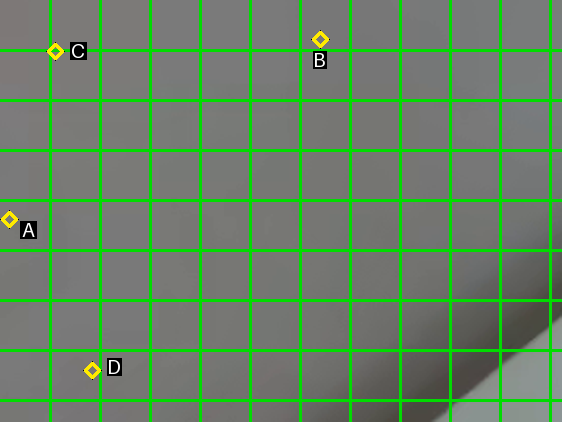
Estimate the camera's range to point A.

26.6 cm

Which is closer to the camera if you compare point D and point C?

point C

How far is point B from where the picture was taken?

30.6 cm

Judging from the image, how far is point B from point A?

9.0 cm

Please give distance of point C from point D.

9.8 cm

